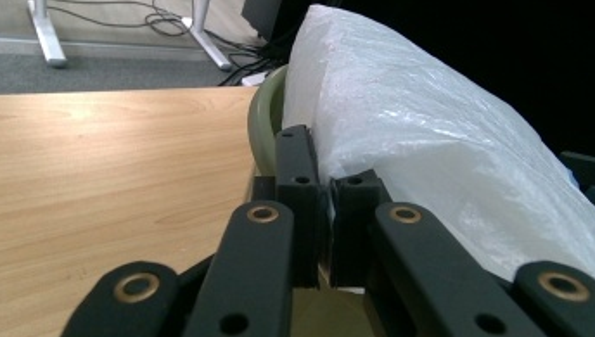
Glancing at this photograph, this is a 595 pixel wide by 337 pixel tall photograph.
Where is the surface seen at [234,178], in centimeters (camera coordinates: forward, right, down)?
(43.2, -7.3, 1.2)

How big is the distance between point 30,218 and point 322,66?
0.954 feet

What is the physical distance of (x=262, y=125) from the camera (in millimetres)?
175

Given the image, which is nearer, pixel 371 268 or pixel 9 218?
pixel 371 268

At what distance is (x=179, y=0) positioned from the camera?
2.322m

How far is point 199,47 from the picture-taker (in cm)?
199.1

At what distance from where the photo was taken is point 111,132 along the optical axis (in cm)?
41.2

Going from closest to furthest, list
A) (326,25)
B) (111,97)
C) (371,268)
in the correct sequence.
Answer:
(371,268)
(326,25)
(111,97)

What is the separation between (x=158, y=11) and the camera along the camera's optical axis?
83.10 inches

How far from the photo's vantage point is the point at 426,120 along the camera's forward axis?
4.72 inches

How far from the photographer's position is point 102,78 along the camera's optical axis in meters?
1.496

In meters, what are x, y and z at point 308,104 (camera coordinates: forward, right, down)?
(0.138, 0.004, -0.023)

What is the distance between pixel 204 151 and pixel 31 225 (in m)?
0.195

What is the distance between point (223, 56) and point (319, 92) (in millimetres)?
2033

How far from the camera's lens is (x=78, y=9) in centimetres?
180.6

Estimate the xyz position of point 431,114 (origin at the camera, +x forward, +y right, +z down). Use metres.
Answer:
(0.125, 0.044, -0.018)

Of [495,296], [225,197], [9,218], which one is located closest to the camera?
[495,296]

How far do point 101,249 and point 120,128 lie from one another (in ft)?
0.540

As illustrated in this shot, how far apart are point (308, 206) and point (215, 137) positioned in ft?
1.338

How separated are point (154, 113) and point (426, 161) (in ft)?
1.382

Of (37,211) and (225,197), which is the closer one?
(37,211)

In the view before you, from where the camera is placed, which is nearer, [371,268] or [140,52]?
[371,268]

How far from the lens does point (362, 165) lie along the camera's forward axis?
100 millimetres
